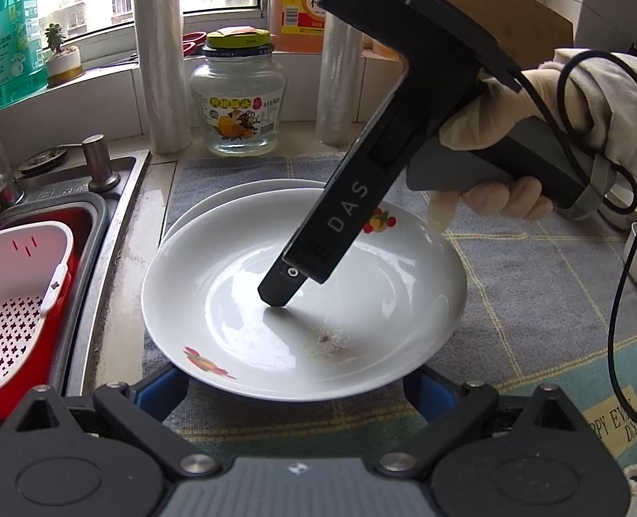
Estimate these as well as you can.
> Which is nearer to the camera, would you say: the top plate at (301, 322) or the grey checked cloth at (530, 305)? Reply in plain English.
The top plate is closer to the camera.
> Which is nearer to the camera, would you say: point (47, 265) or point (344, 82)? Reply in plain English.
Point (47, 265) is closer to the camera.
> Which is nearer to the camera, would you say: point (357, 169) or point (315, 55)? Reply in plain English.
Point (357, 169) is closer to the camera.
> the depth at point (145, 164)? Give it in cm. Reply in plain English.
Somewhere near 36.5 centimeters.
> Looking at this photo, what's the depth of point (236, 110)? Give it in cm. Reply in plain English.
Looks like 34.4 centimeters.
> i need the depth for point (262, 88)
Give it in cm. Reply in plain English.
Approximately 33.9 centimeters.
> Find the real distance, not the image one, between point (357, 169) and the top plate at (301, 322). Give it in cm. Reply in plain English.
Roughly 8.3 centimeters.
